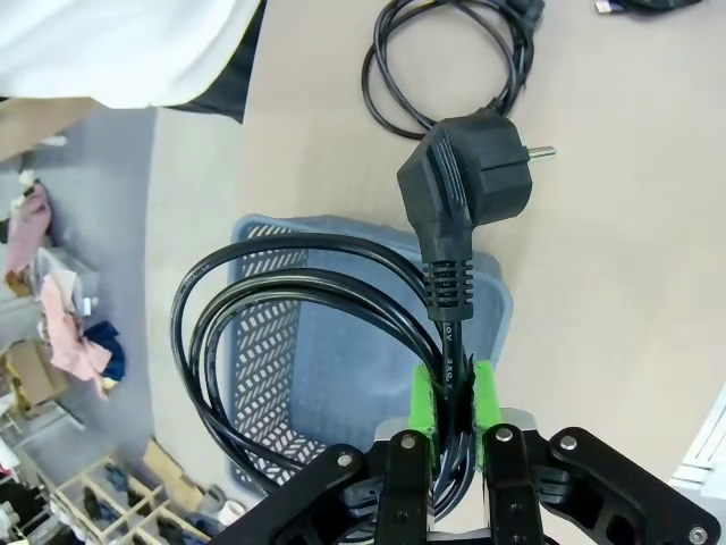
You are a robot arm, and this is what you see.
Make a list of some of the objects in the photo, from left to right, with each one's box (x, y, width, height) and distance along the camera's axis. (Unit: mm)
pink cloth: [5, 183, 46, 92]; 1982 mm
cardboard box: [5, 341, 63, 67]; 2280 mm
pink cloth: [40, 275, 71, 121]; 1935 mm
dark blue cloth: [85, 321, 41, 61]; 2029 mm
cardboard box: [143, 439, 60, 73]; 2209 mm
blue plastic basket: [228, 216, 284, 247]; 484 mm

